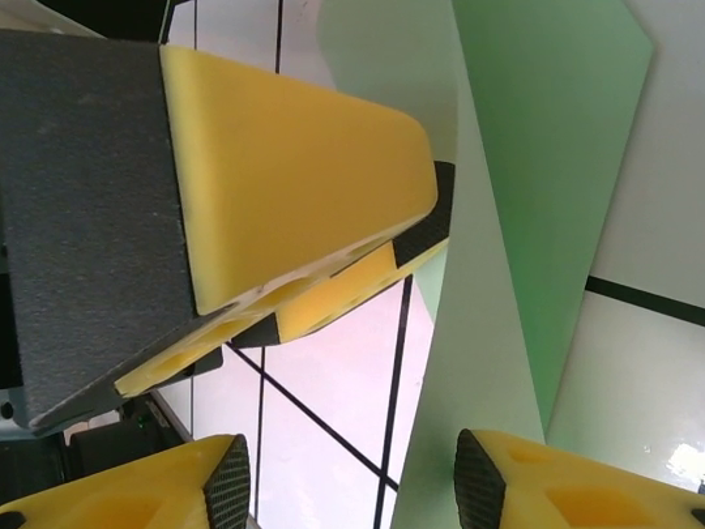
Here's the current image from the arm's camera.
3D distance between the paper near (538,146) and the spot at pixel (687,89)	4cm
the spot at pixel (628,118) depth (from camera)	12cm
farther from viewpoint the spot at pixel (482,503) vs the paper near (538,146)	the paper near (538,146)
